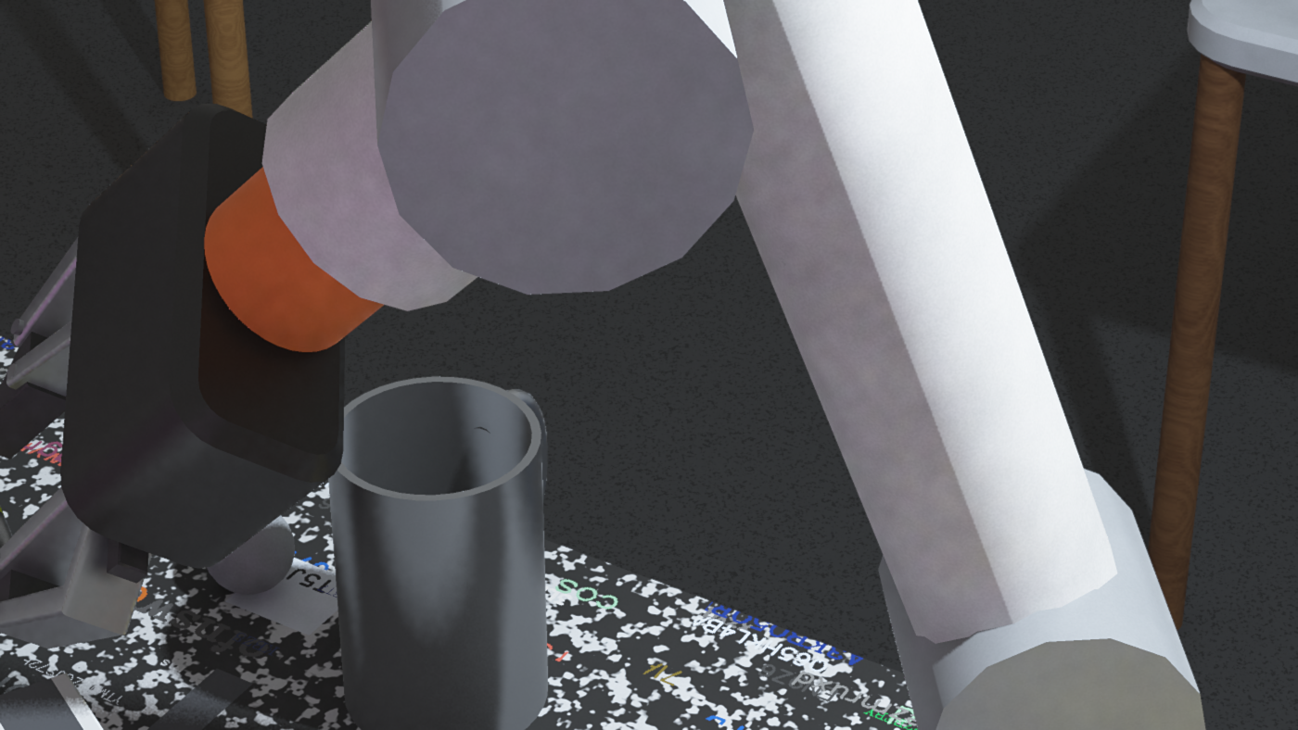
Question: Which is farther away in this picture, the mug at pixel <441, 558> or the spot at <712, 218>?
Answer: The mug at pixel <441, 558>

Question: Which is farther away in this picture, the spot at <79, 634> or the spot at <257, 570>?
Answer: The spot at <257, 570>

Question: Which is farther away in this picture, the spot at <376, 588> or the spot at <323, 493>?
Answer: The spot at <323, 493>

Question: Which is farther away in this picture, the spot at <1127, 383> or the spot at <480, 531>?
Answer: The spot at <1127, 383>

